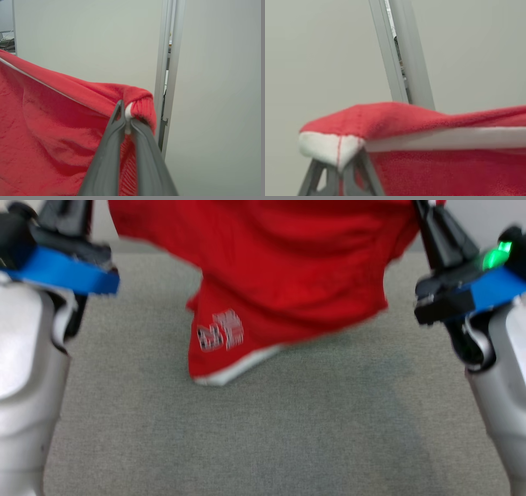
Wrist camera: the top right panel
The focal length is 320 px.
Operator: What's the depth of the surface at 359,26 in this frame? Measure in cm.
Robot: 47.9 centimeters
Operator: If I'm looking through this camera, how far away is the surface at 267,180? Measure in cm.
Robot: 41.3 centimeters
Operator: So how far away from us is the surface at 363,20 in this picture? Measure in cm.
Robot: 48.5 centimeters
